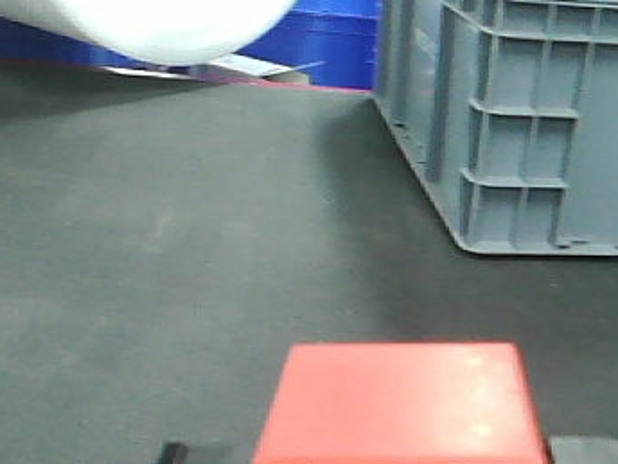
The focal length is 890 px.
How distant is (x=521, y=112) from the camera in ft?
2.48

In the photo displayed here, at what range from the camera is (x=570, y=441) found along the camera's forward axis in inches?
4.37

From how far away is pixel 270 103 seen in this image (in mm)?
1256

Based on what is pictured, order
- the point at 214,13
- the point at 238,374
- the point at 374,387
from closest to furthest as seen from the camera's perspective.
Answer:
1. the point at 374,387
2. the point at 238,374
3. the point at 214,13

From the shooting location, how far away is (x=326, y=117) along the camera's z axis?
1204mm

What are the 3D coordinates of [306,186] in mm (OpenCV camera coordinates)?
(-2, -49, 961)

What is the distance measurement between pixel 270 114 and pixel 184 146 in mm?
187

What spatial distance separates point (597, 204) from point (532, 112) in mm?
112

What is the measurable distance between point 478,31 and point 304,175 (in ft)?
0.98

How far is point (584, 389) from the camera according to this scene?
1.996ft

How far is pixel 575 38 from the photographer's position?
734mm

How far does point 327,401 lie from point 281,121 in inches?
42.57

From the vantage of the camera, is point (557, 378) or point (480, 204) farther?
point (480, 204)

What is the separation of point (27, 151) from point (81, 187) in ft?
0.42

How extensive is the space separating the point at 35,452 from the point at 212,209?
1.296 ft

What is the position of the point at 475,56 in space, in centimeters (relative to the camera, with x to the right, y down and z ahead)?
(14.6, -15.4, 77.4)

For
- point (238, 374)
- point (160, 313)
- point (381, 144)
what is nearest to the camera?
point (238, 374)

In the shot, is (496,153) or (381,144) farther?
(381,144)

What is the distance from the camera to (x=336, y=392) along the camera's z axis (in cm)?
10.8

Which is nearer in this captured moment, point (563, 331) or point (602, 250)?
point (563, 331)

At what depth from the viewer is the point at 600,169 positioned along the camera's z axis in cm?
78.4

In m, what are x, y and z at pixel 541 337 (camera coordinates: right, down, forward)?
(0.182, 0.082, 0.680)

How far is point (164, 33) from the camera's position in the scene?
1.21 metres
